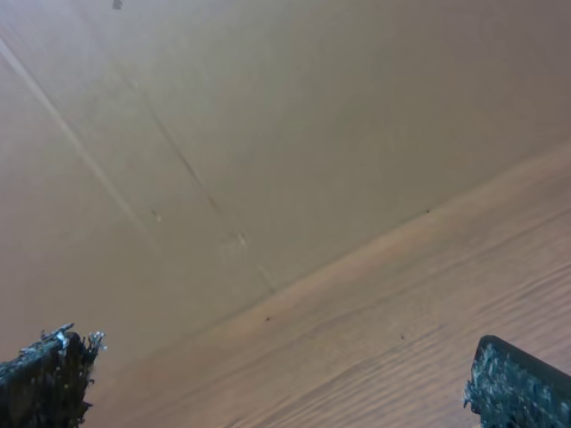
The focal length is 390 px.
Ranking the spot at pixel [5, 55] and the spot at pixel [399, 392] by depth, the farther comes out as the spot at pixel [5, 55].
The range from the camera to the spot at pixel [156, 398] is 61.2 centimetres.
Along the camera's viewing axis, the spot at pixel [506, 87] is 56.9 centimetres out.
